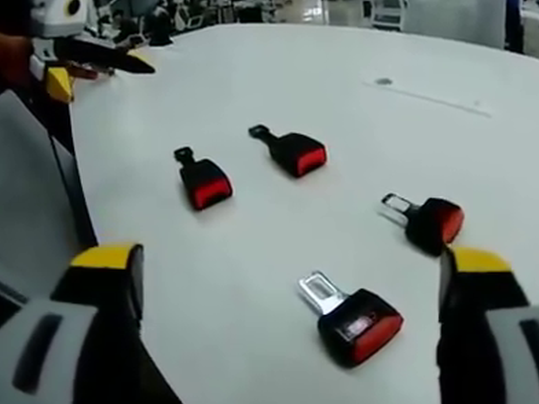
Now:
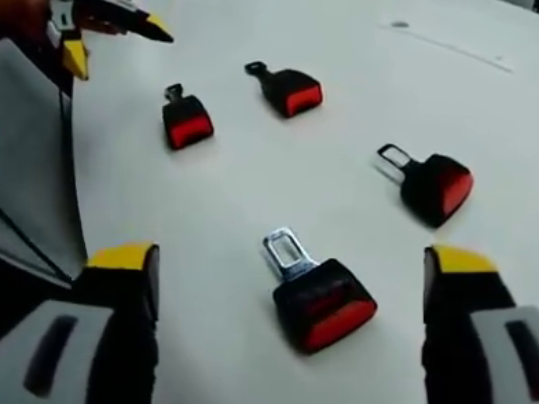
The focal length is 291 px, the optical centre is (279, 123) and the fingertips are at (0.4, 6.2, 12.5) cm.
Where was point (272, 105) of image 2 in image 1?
[282, 166]
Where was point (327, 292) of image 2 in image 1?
[363, 314]
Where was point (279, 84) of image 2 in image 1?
[286, 147]
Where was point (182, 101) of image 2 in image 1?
[197, 164]
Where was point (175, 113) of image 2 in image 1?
[194, 176]
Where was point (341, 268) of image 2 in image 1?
[370, 295]
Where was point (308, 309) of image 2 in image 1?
[349, 330]
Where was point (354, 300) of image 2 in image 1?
[386, 316]
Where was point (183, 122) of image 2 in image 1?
[204, 185]
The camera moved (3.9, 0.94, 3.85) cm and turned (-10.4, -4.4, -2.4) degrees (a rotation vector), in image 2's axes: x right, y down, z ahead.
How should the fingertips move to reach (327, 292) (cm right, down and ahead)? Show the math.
In image 1: (363, 314)
Lens distortion: too large to triangulate
Estimated depth ≈ 13.8 cm
Right of the camera ≈ 2.6 cm
Down from the camera ≈ 9.2 cm
Offset = (right, down, depth) - fingertips = (2.6, 9.2, 13.8) - (0.4, 6.2, 12.5) = (2.2, 3.0, 1.3) cm
Between the fingers? no
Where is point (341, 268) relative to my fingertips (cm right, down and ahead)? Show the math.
In image 1: (370, 295)
Lens distortion: too large to triangulate
Estimated depth ≈ 15.0 cm
Right of the camera ≈ 3.6 cm
Down from the camera ≈ 8.4 cm
Offset = (right, down, depth) - fingertips = (3.6, 8.4, 15.0) - (0.4, 6.2, 12.5) = (3.2, 2.2, 2.5) cm
Between the fingers? no
